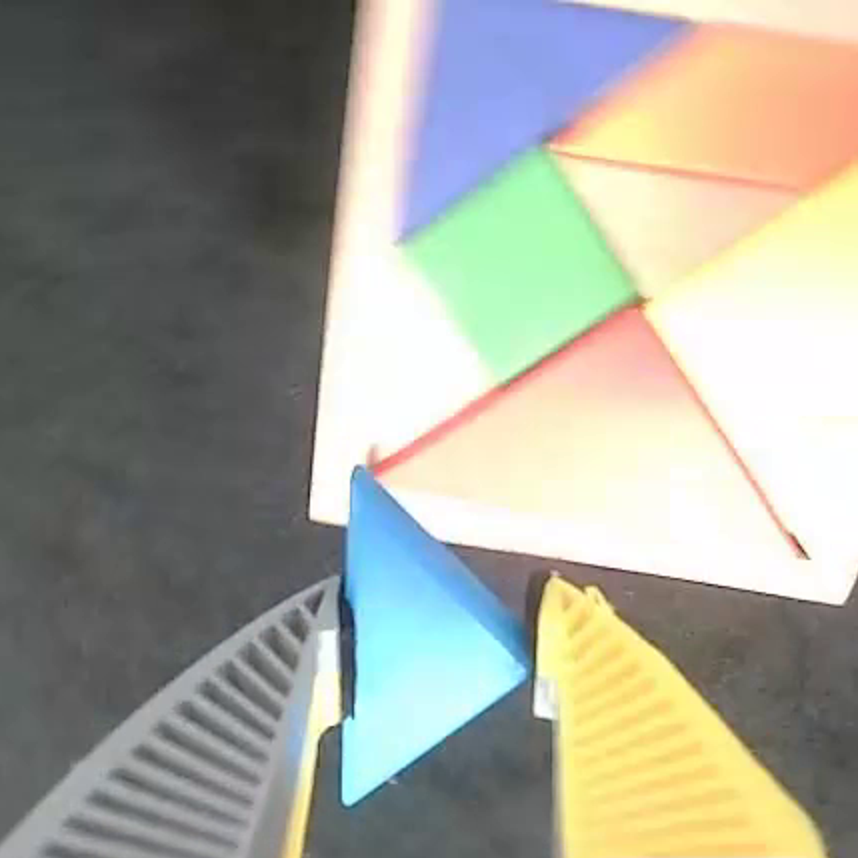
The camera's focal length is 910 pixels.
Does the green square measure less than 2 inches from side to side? Yes.
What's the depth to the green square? 7.4 inches.
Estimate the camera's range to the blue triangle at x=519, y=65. 6.8 inches.
